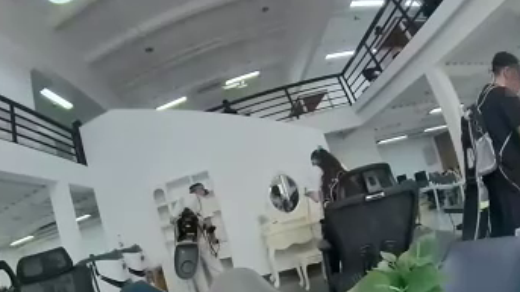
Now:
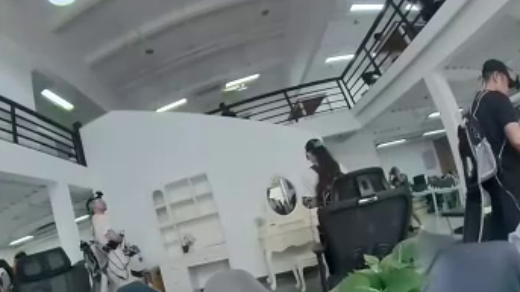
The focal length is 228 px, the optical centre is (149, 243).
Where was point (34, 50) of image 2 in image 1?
[32, 49]
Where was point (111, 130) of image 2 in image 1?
[111, 129]
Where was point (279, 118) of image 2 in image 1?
[280, 115]
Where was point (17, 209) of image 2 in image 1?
[17, 209]
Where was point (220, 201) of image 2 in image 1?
[222, 199]
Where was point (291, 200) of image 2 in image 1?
[292, 197]
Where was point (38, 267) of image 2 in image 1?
[39, 267]
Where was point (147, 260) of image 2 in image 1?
[149, 259]
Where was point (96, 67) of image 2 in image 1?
[95, 65]
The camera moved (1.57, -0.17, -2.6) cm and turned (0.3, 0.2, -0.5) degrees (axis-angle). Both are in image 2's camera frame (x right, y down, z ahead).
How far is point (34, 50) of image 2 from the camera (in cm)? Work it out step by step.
Match in image 1: (32, 49)
Lens distortion: too large to triangulate
Depth ≈ 327.2 cm
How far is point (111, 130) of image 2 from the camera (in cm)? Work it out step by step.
Match in image 1: (111, 129)
Lens distortion: too large to triangulate
Depth ≈ 380.7 cm
